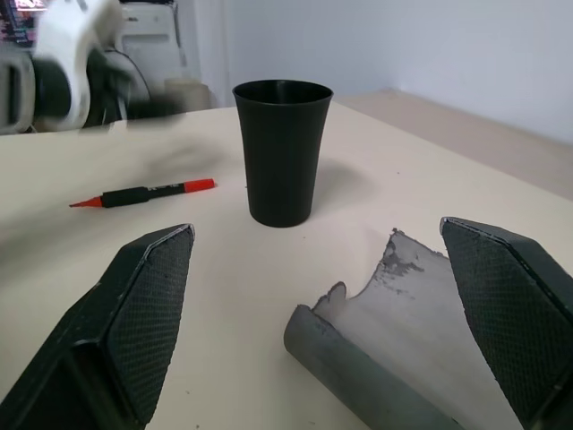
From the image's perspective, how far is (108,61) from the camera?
26.4 cm

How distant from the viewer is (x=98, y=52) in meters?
0.26

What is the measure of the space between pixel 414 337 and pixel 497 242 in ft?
0.51

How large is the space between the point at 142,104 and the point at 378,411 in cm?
26.3

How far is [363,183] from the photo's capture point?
1.262 ft

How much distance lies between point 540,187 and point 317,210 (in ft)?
0.86

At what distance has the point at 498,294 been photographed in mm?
75

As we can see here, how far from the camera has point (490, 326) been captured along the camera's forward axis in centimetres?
7.7

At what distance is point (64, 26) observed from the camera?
24.4 cm

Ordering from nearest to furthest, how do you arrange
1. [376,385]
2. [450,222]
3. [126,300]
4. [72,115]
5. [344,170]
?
[126,300] → [450,222] → [376,385] → [72,115] → [344,170]

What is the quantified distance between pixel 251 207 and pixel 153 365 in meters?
0.25

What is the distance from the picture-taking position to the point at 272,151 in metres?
0.27

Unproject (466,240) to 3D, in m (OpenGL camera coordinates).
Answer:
(0.047, -0.006, -0.088)

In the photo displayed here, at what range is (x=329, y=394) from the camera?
0.18m

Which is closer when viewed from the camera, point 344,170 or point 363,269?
point 363,269

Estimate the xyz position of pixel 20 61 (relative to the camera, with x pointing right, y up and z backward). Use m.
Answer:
(-0.175, 0.102, -0.233)

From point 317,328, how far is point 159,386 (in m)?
0.12

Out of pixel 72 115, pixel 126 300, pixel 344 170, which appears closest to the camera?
pixel 126 300

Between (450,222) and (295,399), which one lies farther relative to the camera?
(295,399)

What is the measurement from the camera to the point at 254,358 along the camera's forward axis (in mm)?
202

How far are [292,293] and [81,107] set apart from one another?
0.664 feet

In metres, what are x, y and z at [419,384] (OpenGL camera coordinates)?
(0.073, -0.090, -0.186)

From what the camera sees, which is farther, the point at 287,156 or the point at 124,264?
the point at 287,156
